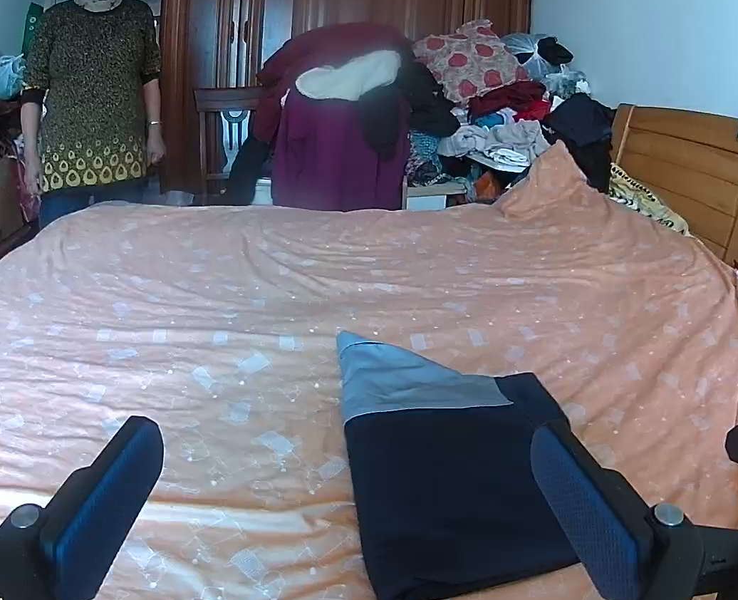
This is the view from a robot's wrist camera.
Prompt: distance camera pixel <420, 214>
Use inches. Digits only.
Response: 53.4

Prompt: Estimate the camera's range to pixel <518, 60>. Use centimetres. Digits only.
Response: 171.5

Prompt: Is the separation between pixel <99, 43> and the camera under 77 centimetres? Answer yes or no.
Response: no

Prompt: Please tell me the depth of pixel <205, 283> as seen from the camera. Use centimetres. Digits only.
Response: 80.4

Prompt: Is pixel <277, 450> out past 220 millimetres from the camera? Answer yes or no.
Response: yes

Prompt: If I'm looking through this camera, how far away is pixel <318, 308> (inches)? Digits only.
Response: 29.4

